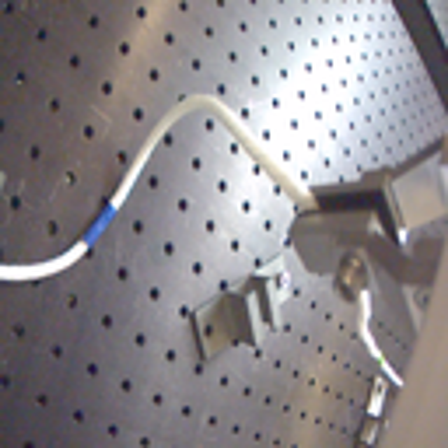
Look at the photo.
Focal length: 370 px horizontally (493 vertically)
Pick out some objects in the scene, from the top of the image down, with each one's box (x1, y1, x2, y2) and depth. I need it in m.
metal bracket: [192, 256, 290, 360]; 0.246 m
metal bracket: [357, 374, 388, 448]; 0.385 m

